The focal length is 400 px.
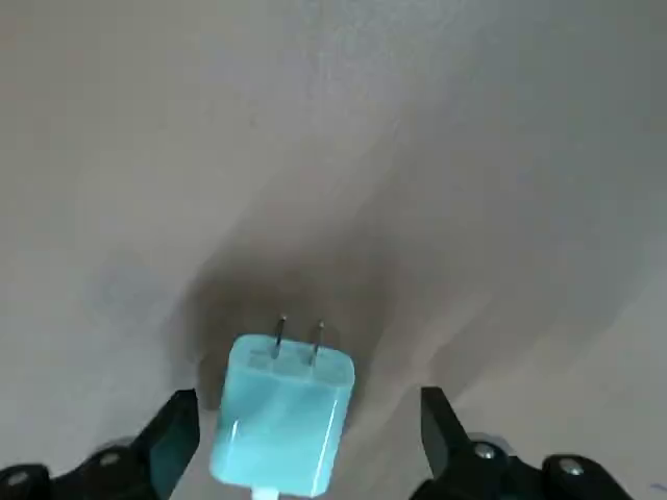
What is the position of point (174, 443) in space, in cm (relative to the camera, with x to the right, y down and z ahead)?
(-4.8, 5.7, 12.0)

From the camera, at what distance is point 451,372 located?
156 millimetres

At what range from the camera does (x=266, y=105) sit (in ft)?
0.44

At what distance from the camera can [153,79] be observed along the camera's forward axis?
0.432 feet

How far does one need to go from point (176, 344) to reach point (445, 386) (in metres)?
0.10

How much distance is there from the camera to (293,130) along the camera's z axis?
0.14 meters

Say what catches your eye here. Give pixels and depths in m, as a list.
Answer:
- white Apple phone charger [282, 411]: 0.126 m

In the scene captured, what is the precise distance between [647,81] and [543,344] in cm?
9.8

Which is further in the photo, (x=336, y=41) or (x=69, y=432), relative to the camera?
(x=69, y=432)

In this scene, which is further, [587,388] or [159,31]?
[587,388]

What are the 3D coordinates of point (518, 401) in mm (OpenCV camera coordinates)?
(73, 60, 159)

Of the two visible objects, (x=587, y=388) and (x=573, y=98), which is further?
(x=587, y=388)

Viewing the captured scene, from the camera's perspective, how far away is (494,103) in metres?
0.14

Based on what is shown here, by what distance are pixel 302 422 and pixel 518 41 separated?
5.59 inches

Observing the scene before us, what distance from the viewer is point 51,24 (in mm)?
128

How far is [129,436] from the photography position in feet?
0.52

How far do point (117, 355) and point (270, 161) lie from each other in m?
0.09

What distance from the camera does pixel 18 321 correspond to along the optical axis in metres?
0.15
